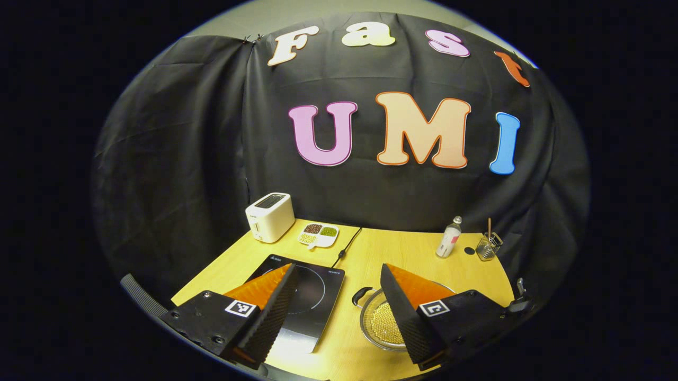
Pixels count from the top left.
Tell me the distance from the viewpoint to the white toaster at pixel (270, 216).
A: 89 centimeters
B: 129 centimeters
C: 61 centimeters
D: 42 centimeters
C
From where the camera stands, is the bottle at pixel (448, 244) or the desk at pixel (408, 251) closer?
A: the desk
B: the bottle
B
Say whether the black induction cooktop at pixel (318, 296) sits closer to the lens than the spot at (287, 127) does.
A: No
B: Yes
B
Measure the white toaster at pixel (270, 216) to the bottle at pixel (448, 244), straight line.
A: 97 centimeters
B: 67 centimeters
B
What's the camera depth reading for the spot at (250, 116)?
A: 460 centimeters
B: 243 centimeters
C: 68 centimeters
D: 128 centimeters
C
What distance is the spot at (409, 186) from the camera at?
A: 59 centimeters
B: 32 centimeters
A
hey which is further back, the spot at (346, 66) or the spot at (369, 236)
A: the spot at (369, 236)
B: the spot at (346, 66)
A
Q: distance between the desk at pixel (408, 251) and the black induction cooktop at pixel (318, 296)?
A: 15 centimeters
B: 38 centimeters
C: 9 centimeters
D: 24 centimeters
B
